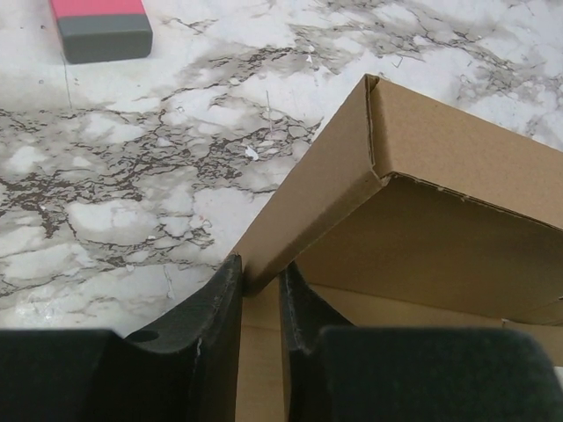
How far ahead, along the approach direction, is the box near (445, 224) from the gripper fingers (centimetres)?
1.5
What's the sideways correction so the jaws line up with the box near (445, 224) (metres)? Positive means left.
-0.075
